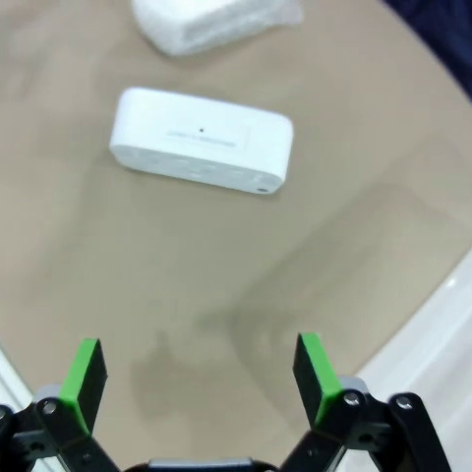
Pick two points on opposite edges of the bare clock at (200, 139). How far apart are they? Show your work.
True span ~ 13.3 cm
Edges: (114, 123), (289, 157)
Apparent span = sqrt((289 - 114)**2 + (157 - 123)**2) = 178 px
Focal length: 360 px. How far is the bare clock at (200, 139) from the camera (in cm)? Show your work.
Distance = focal length * true span / apparent span = 360 * 13.3 / 178 = 26.9 cm
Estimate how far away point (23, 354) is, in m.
0.30
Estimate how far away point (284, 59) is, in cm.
33.3
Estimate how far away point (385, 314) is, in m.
0.31
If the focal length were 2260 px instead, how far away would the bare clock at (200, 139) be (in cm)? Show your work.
Distance = focal length * true span / apparent span = 2260 * 13.3 / 178 = 168.9 cm
